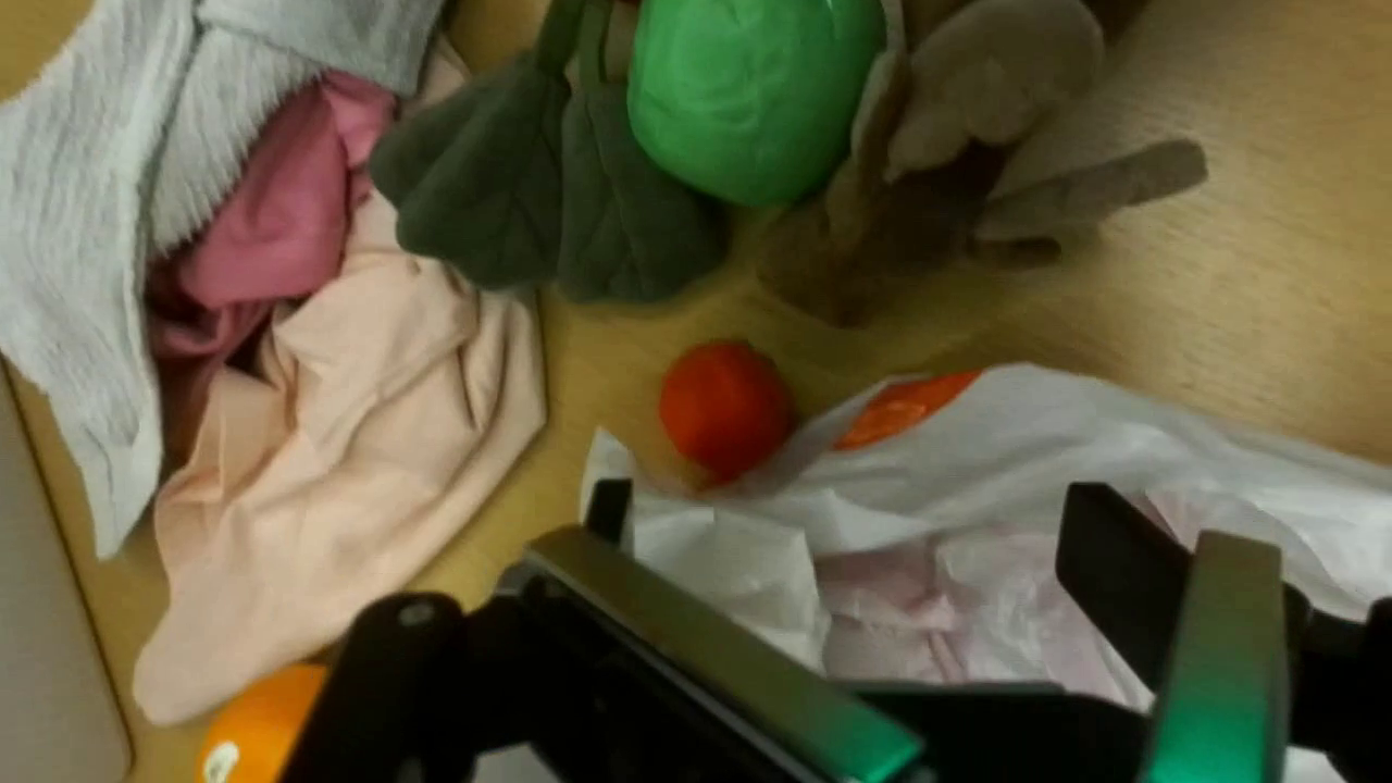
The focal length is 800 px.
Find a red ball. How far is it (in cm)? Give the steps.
Position in the image: (724, 407)
Edge pixels: (689, 349), (760, 464)
Apparent span = sqrt((760 - 689)^2 + (464 - 349)^2) = 135 px
Physical span ≈ 4.7 cm
Depth = focal length * physical span / apparent span = 800 * 4.7 / 135 = 27.9 cm
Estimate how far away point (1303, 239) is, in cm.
24.8
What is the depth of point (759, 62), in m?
0.22
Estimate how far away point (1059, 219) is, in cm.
21.9
